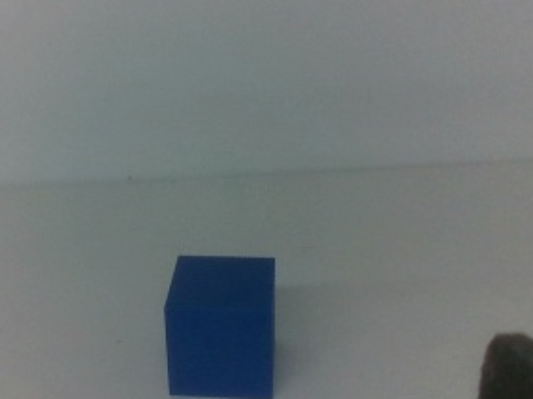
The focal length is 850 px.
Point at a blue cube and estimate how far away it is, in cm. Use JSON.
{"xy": [219, 309], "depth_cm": 39.1}
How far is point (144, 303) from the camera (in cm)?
49.1
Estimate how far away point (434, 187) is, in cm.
60.7
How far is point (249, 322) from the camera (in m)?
0.392
